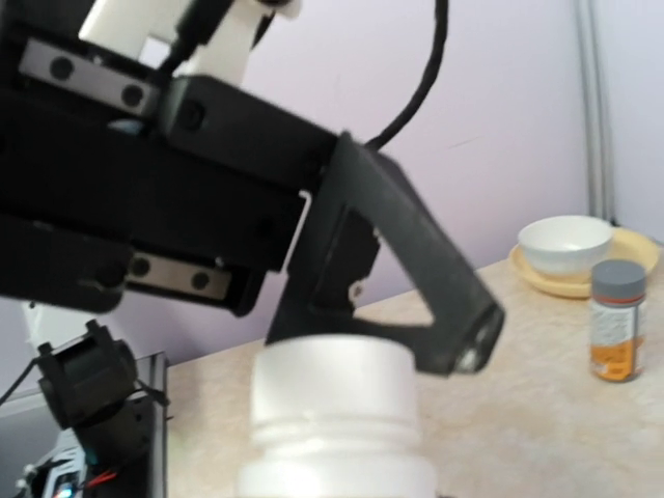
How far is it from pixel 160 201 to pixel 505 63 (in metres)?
0.73

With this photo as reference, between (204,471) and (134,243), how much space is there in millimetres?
398

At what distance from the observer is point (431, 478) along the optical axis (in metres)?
0.07

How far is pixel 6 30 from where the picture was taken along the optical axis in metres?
0.11

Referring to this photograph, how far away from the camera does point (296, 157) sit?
0.15 m

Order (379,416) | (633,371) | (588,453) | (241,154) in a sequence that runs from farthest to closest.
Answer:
(633,371) → (588,453) → (241,154) → (379,416)

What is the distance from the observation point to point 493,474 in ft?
1.31

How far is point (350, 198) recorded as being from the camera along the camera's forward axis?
0.469 ft

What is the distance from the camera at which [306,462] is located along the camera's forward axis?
7.0cm

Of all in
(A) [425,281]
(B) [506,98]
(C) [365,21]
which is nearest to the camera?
(A) [425,281]

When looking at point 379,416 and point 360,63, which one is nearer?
point 379,416

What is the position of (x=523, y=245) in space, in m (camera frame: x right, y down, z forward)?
(0.248, -0.005, 0.644)

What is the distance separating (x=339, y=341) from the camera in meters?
0.08

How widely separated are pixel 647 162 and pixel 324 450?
2.732 ft

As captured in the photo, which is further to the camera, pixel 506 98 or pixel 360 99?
pixel 506 98

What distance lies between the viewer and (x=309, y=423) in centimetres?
7.3

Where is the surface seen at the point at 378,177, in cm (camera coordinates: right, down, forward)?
(1.3, -1.8, 13.5)

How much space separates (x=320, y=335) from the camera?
143 millimetres

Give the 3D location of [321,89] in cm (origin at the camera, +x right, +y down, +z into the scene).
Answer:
(-0.7, -20.9, 67.7)

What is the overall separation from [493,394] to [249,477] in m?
0.47

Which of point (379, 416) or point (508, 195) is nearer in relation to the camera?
point (379, 416)

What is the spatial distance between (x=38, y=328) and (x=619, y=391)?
52.5cm

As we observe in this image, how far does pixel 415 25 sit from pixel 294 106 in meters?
0.20
